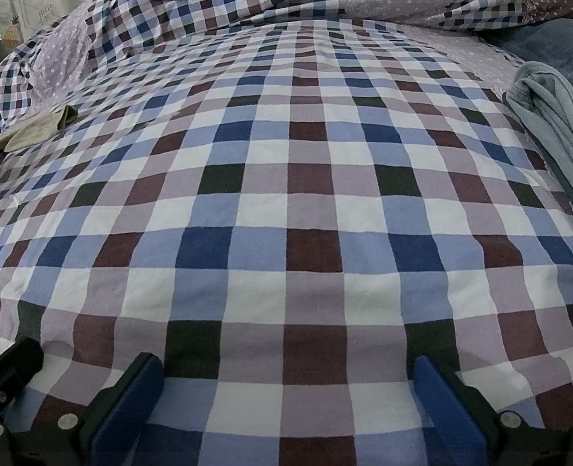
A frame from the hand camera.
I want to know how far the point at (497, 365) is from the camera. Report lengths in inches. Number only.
3.6
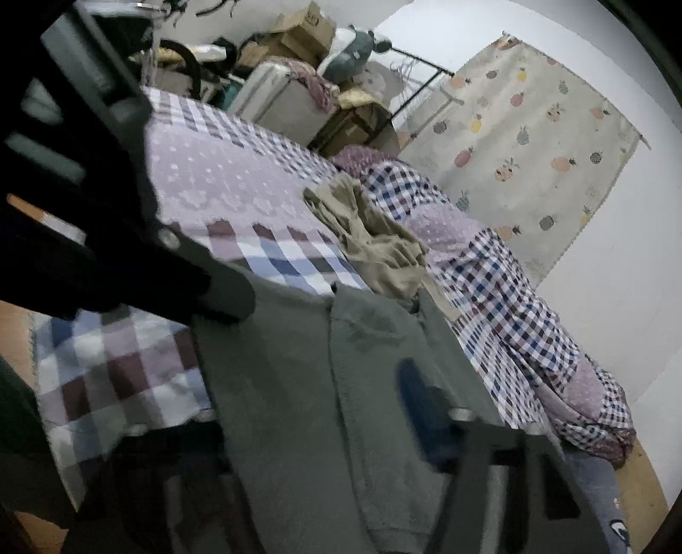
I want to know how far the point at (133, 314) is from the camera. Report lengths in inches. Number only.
4.9
